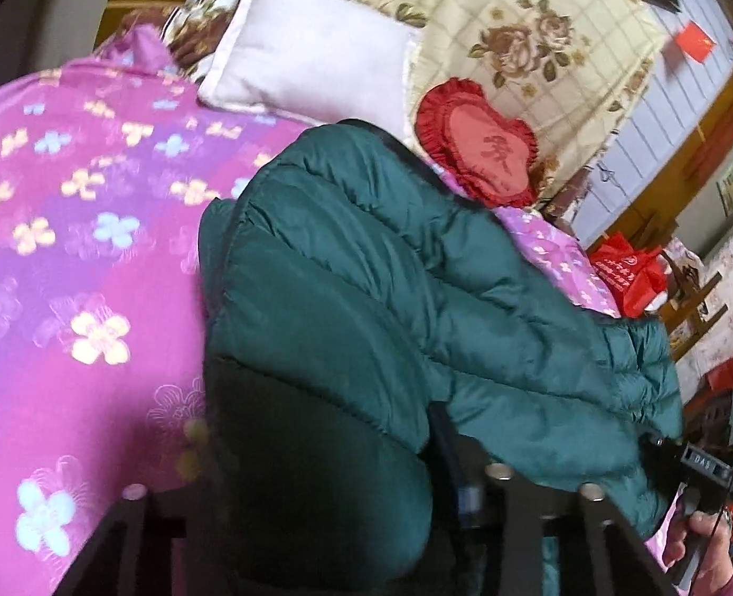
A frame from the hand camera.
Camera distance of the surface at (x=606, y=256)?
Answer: 114.8 centimetres
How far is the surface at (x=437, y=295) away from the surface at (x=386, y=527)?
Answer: 11.9 centimetres
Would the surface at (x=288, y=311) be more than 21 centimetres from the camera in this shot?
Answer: No
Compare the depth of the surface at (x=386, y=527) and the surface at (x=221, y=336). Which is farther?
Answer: The surface at (x=221, y=336)
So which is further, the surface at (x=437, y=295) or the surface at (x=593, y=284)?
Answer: The surface at (x=593, y=284)
